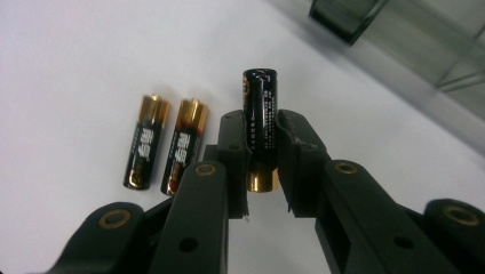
Measured across, the AA battery at (153,109) comes to 1.2 centimeters.
From one end to the other, the AA battery at (153,109) is roughly 4.9 centimeters.
